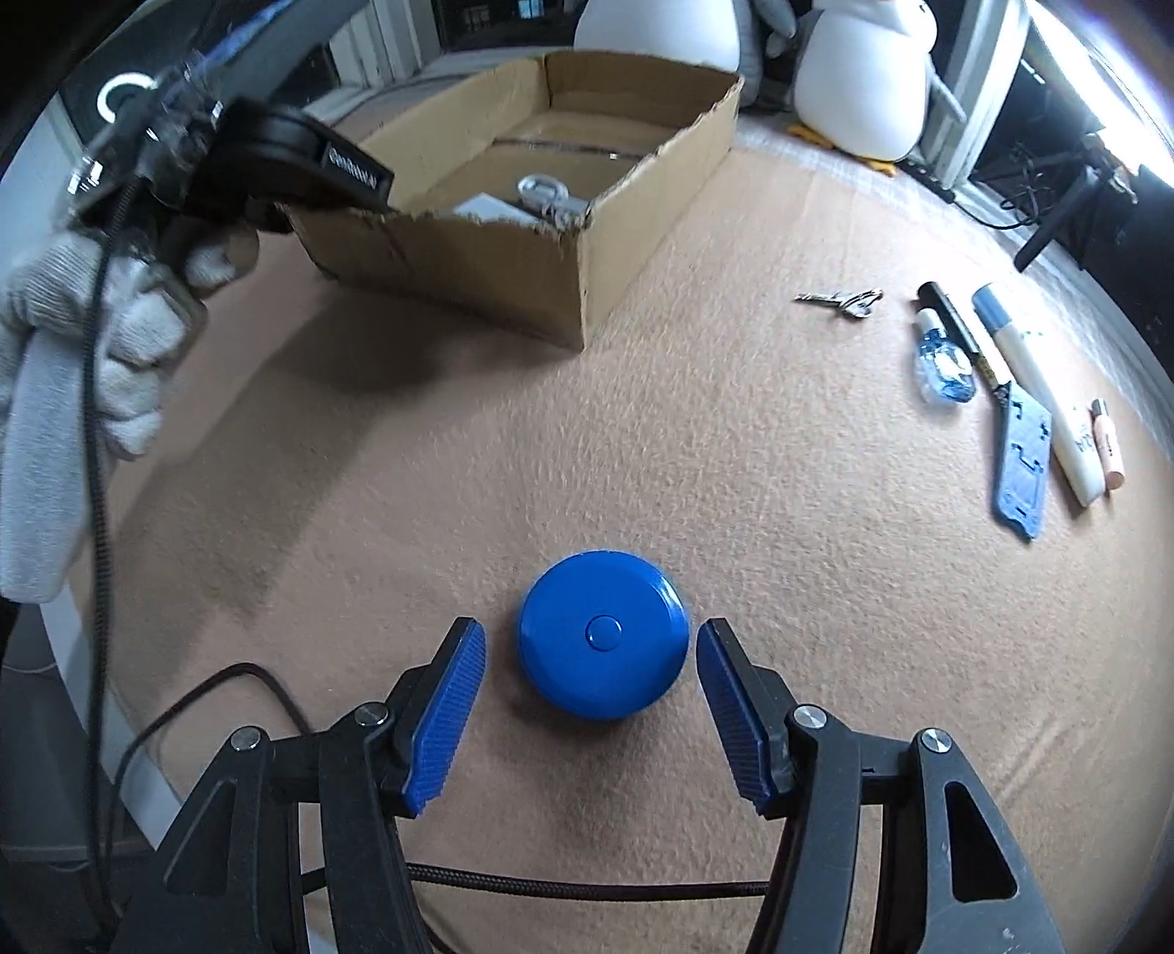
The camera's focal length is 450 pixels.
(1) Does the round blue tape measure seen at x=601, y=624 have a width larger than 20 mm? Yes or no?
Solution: yes
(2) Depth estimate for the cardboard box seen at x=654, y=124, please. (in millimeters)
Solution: The depth is 252 mm.
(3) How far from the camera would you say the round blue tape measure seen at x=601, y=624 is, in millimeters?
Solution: Close to 114 mm.
